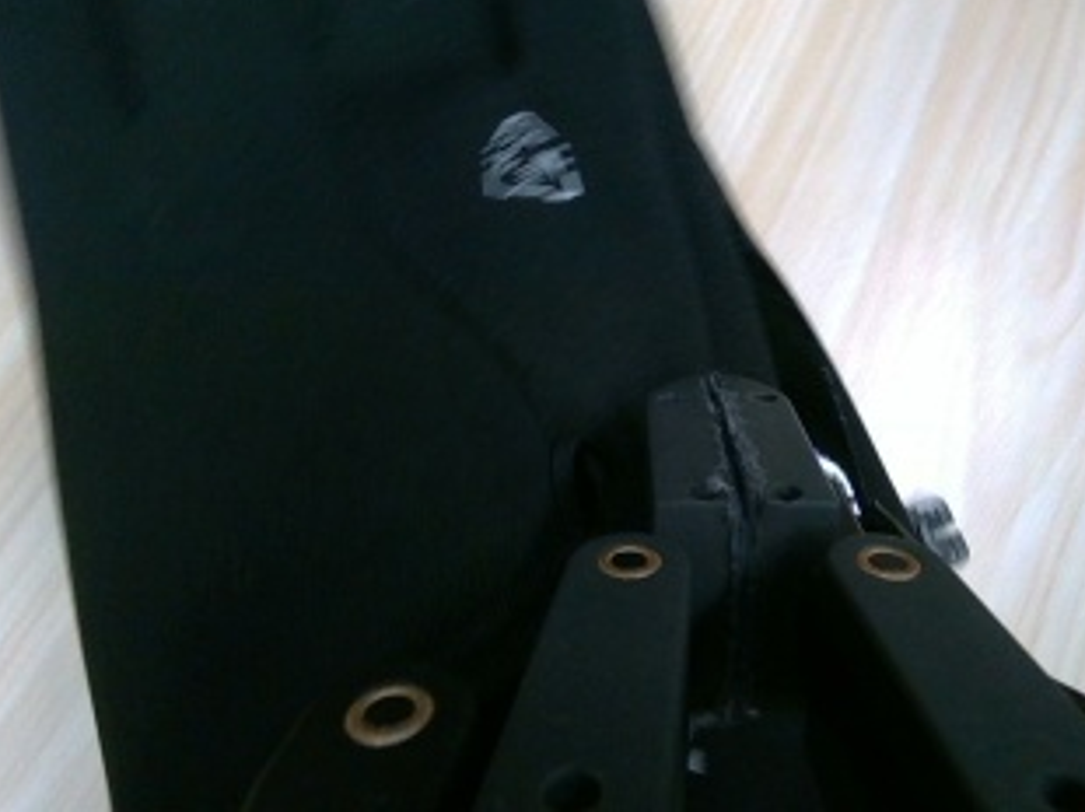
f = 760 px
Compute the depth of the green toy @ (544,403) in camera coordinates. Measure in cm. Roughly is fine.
This image doesn't seem to have a green toy in it.

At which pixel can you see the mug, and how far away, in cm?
I'd need a view that shows the mug, and this one doesn't.

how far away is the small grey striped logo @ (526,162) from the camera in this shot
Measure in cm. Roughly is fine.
13 cm

